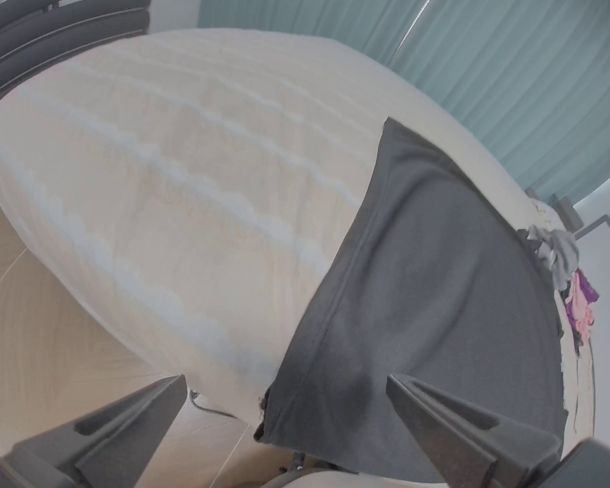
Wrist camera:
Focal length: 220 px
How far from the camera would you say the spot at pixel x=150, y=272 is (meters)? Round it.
about 0.10 m
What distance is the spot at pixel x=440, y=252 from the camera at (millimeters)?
about 203 mm
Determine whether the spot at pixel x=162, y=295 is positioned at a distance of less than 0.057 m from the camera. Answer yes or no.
no
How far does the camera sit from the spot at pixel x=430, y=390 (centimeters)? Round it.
about 7 cm
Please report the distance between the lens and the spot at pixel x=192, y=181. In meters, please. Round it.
about 0.14 m
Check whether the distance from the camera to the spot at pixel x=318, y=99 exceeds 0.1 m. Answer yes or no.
yes
